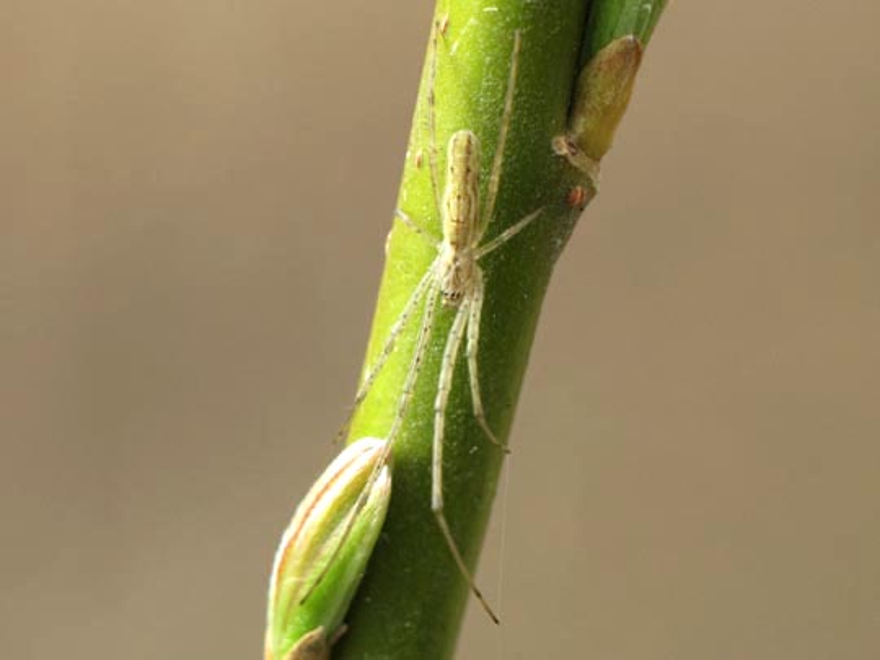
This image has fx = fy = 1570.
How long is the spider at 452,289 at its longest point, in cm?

2.5

